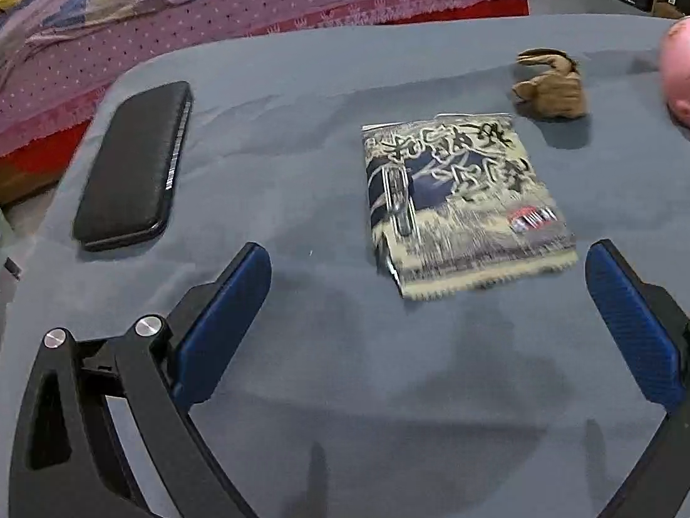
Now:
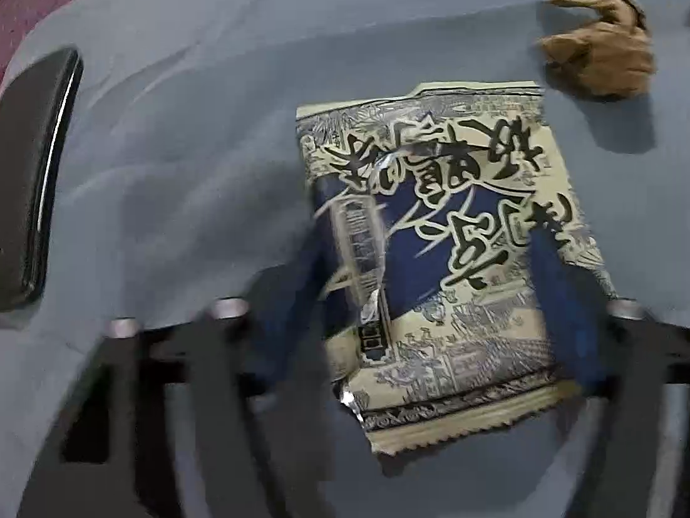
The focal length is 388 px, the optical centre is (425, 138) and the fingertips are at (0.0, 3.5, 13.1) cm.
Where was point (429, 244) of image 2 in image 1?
[439, 180]
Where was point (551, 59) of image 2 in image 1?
[520, 99]
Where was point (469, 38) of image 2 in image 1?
[467, 88]
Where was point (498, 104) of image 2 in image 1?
[483, 118]
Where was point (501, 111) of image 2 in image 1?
[485, 120]
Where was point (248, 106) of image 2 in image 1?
[330, 124]
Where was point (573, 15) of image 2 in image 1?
[535, 70]
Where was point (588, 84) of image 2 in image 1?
[541, 109]
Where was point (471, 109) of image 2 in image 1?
[467, 120]
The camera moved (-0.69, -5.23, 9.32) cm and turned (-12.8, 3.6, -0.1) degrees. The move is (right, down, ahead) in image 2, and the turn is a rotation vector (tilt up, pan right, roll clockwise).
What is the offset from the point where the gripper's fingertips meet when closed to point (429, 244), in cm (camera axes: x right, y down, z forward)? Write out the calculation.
Same point in image 1: (439, 180)
Lens distortion: small
Corrected for the turn = (439, 180) rotated by (12.8, -3.6, 0.1) degrees = (415, 93)
Shift in y = 93 - 244 = -151 px
Pixels from centre = 93 - 138 = -45 px
Depth = (focal length * move down - pixels from centre * move ahead) / shift = (388 * (-5.23) - (-45) * 9.32) / (-151) = (-2029.24 - (-419.4)) / (-151) = -1609.84 / (-151) = 10.7 cm
Right of the camera = (x - centre x) * depth / focal length = (429 - 425) * 10.7 / 388 = 0.1 cm
Down from the camera = (y - centre y) * depth / focal length = (244 - 138) * 10.7 / 388 = 2.9 cm
From the fingertips = (right, down, depth) - fingertips = (0.1, 2.9, 10.7) - (0.0, 3.5, 13.1) = (0.1, -0.6, -2.4) cm
Between the fingers? maybe
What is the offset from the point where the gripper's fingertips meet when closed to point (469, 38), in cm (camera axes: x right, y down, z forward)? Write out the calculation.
Same point in image 1: (467, 88)
Lens distortion: small
Corrected for the turn = (467, 88) rotated by (12.8, -3.6, 0.1) degrees = (444, -4)
Shift in y = -4 - 38 = -42 px
Pixels from centre = -4 - 138 = -142 px
Depth = (focal length * move down - pixels from centre * move ahead) / shift = (388 * (-5.23) - (-142) * 9.32) / (-42) = (-2029.24 - (-1323.44)) / (-42) = -705.8 / (-42) = 16.8 cm
Right of the camera: about 2.0 cm
Down from the camera: about -4.5 cm
From the fingertips = (right, down, depth) - fingertips = (2.0, -4.5, 16.8) - (0.0, 3.5, 13.1) = (2.0, -8.0, 3.7) cm
Between the fingers? no
